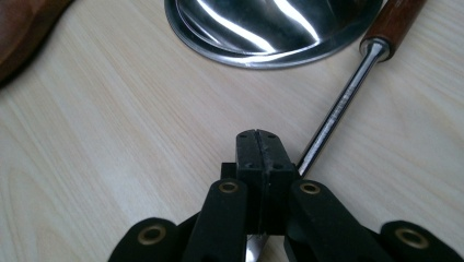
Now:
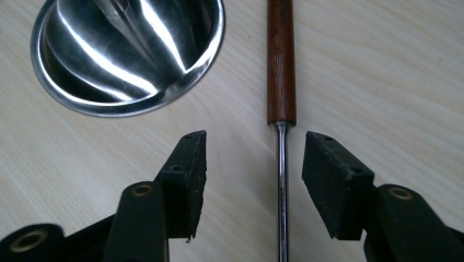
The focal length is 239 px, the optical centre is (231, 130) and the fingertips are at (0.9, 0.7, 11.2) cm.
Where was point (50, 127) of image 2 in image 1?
[186, 76]
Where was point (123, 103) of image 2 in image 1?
[272, 53]
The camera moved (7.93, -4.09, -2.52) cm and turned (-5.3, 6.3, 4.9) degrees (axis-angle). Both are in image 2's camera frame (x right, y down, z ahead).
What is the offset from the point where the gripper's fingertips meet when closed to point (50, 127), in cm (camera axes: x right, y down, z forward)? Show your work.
Match in image 1: (186, 76)
Lens distortion: small
Without the rotation = (186, 76) rotated by (5.3, -6.3, -4.9) degrees = (151, 56)
Parallax in x = 151 - 50 = 101 px
Pixels from centre = 151 - 231 = -80 px
Depth = (focal length * move right - pixels from centre * move ahead) / parallax = (239 * 7.93 - (-80) * (-2.52)) / 101 = (1895.27 - 201.6) / 101 = 1693.67 / 101 = 16.8 cm
Right of the camera ≈ -12.9 cm
Down from the camera ≈ -0.3 cm
Offset = (right, down, depth) - fingertips = (-12.9, -0.3, 16.8) - (0.9, 0.7, 11.2) = (-13.8, -1.0, 5.6) cm
Would closing now pinch that exact spot? no
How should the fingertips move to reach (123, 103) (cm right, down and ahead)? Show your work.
Match in image 1: (272, 53)
Lens distortion: small
Without the rotation = (272, 53) rotated by (5.3, -6.3, -4.9) degrees = (239, 27)
Parallax in x = 239 - 123 = 116 px
Pixels from centre = 239 - 231 = 8 px
Depth = (focal length * move right - pixels from centre * move ahead) / parallax = (239 * 7.93 - 8 * (-2.52)) / 116 = (1895.27 - (-20.16)) / 116 = 1915.43 / 116 = 16.5 cm
Right of the camera = (x - centre x) * depth / focal length = (123 - 231) * 16.5 / 239 = -7.5 cm
Down from the camera = (y - centre y) * depth / focal length = (103 - 130) * 16.5 / 239 = -1.9 cm
Offset = (right, down, depth) - fingertips = (-7.5, -1.9, 16.5) - (0.9, 0.7, 11.2) = (-8.4, -2.6, 5.3) cm
Would closing now pinch that exact spot? no
